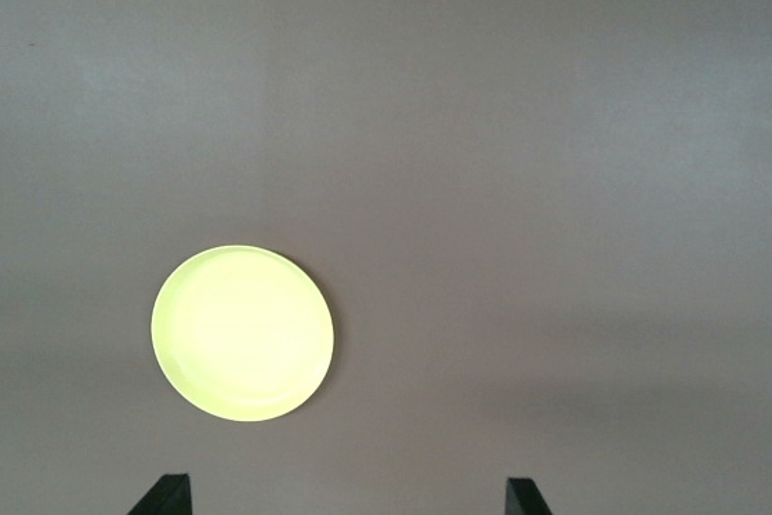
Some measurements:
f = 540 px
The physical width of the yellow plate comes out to 18.5 cm.
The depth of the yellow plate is 55.2 cm.
